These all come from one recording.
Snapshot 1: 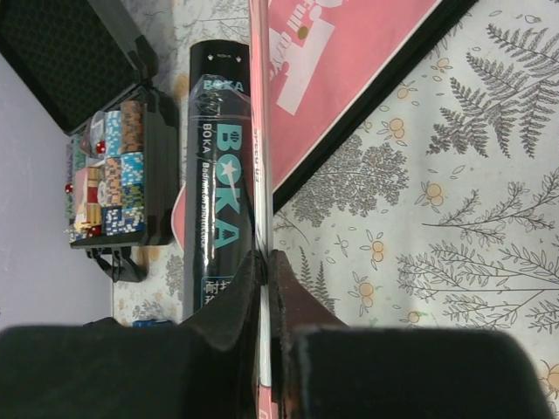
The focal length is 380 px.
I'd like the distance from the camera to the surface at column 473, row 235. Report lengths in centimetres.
approx. 25.2 cm
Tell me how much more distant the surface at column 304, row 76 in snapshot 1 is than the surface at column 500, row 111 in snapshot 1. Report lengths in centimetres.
approx. 9.6 cm
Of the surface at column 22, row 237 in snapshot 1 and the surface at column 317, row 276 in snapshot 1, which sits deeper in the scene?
the surface at column 22, row 237 in snapshot 1
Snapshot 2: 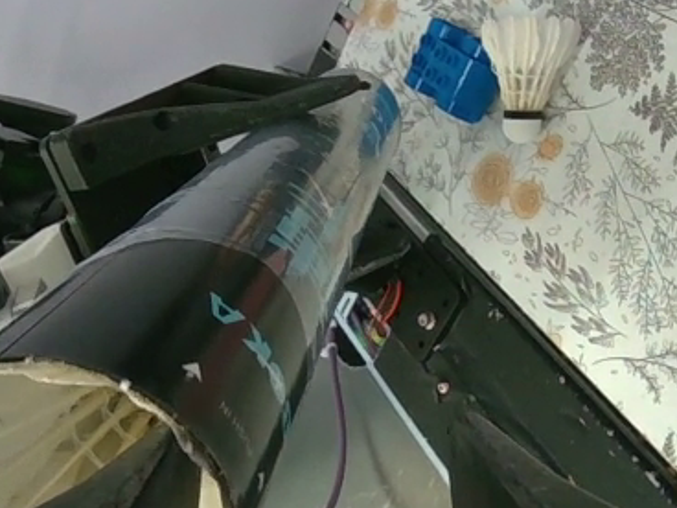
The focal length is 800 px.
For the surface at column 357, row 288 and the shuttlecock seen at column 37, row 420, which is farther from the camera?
the surface at column 357, row 288
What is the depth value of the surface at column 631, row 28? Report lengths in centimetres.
approx. 52.1 cm
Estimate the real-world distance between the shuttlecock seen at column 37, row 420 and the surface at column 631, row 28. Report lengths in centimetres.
approx. 47.8 cm
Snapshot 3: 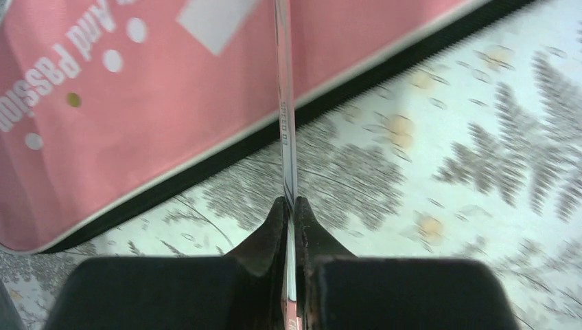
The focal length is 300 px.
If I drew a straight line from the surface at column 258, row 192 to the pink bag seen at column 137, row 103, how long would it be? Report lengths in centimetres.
approx. 8.5 cm
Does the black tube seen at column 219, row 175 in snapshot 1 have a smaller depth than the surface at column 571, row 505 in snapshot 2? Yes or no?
no
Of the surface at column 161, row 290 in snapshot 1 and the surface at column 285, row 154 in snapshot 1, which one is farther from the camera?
the surface at column 161, row 290 in snapshot 1
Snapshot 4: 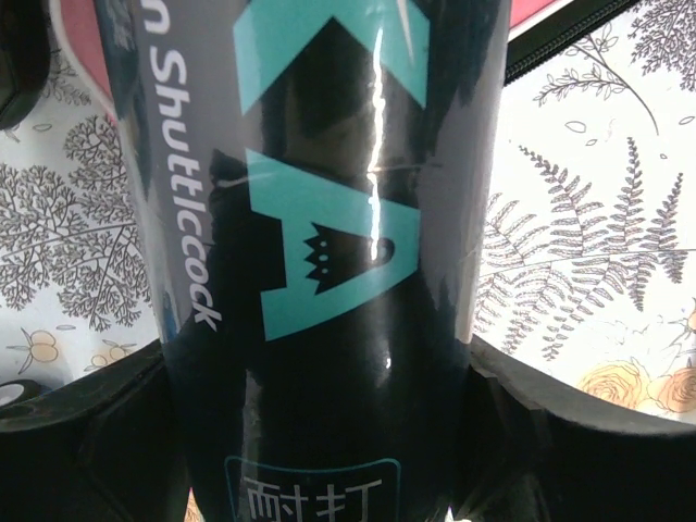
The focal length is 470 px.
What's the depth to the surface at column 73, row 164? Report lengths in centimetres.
approx. 16.7 cm
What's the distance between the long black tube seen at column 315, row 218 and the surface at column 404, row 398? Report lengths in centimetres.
approx. 3.5 cm
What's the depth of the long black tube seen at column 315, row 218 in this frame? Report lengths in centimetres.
approx. 6.2 cm
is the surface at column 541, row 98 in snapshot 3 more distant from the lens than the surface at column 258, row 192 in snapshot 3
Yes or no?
no
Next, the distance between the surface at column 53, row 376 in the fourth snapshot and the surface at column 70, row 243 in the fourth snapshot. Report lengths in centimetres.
approx. 6.3 cm
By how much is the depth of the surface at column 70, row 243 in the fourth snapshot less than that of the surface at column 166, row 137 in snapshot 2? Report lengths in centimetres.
14.5 cm
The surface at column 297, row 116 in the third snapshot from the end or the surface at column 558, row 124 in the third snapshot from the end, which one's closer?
the surface at column 297, row 116 in the third snapshot from the end
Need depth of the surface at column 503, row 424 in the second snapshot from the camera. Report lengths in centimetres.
approx. 55.7 cm
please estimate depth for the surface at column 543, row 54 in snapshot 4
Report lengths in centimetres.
approx. 16.6 cm
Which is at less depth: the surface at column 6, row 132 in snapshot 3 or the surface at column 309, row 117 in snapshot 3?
the surface at column 309, row 117 in snapshot 3
